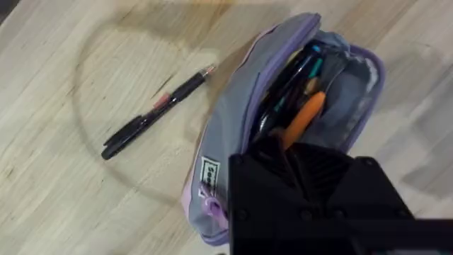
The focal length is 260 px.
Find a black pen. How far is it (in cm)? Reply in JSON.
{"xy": [137, 126], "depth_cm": 25.4}
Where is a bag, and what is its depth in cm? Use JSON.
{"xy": [354, 71], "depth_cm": 20.4}
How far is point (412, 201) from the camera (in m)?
0.32
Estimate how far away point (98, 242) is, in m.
0.28
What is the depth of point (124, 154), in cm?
26.5
